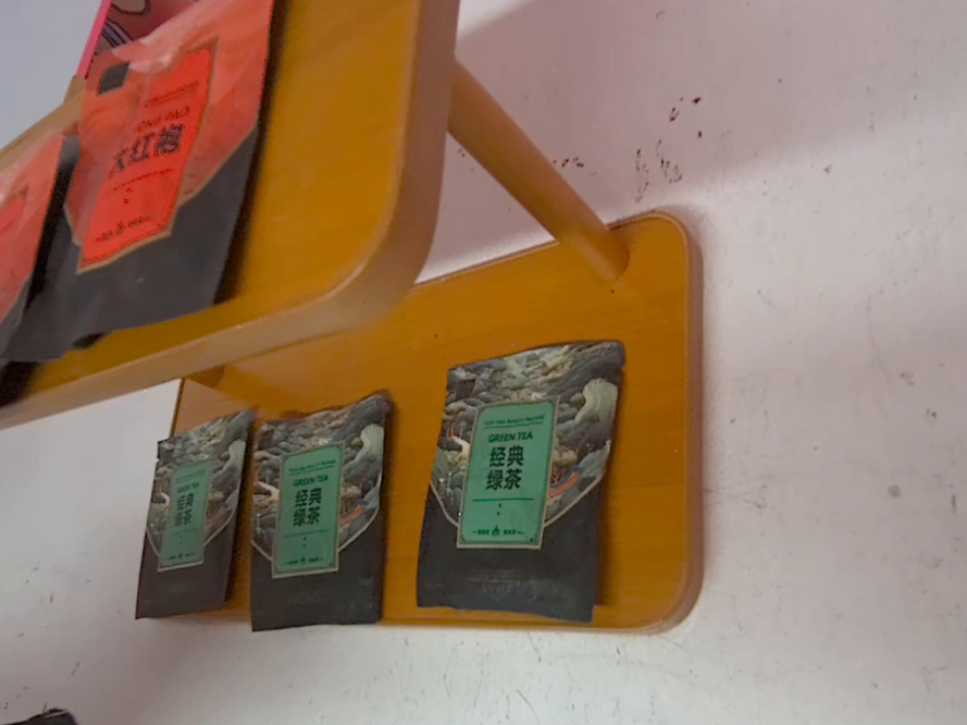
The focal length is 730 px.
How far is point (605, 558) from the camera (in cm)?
23.3
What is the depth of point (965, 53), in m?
0.224
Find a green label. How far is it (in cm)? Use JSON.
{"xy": [513, 428], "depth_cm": 26.2}
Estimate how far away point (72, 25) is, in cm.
51.9
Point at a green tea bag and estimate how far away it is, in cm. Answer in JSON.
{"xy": [513, 510], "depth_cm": 24.9}
